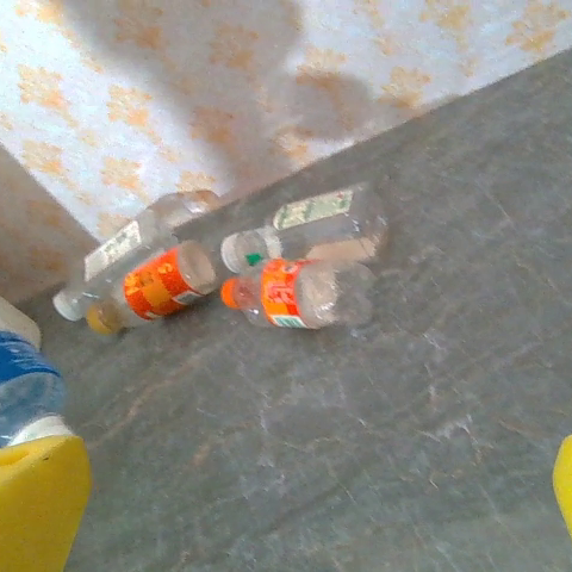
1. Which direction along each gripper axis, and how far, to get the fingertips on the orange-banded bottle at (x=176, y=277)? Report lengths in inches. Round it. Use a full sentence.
The TCP reaches the orange-banded bottle at (x=176, y=277) after a tool-frame translation of 6 in left, 5 in down and 14 in forward.
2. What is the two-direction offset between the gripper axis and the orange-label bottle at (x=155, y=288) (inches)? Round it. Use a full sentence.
To center the orange-label bottle at (x=155, y=288) on the tool axis, the gripper moves 7 in left and 6 in down.
